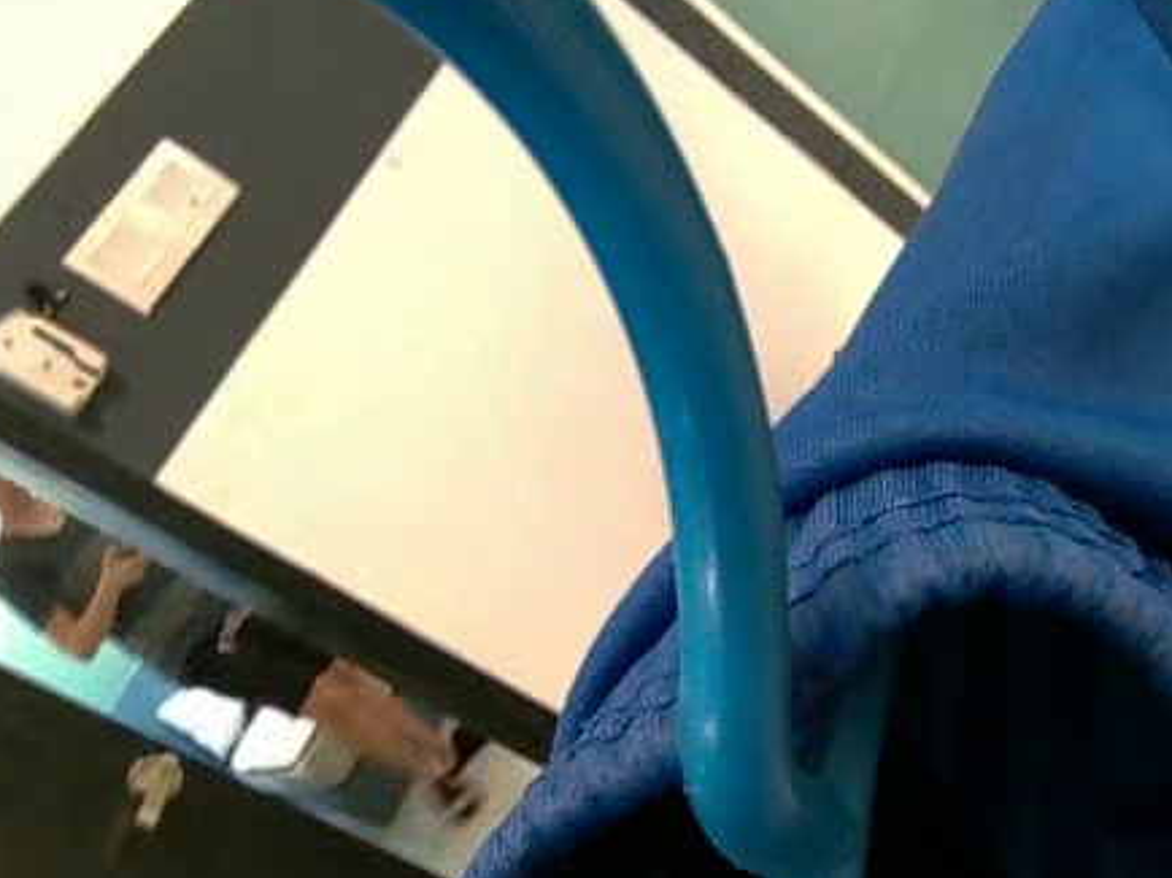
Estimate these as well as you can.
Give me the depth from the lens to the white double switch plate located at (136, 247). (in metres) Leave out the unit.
0.972
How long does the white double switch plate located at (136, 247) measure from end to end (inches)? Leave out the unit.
6.0
